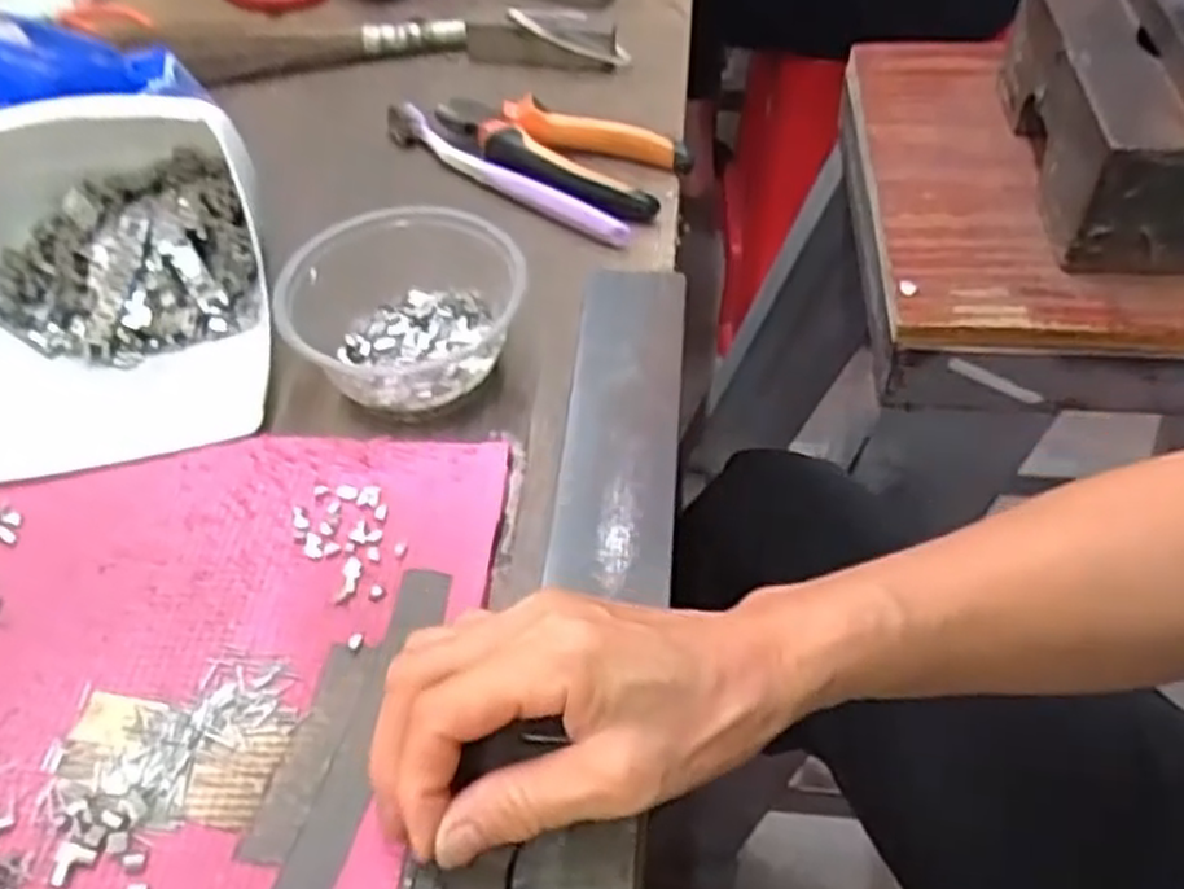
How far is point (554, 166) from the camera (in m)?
0.549
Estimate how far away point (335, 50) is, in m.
0.629
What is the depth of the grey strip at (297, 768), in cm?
33.7
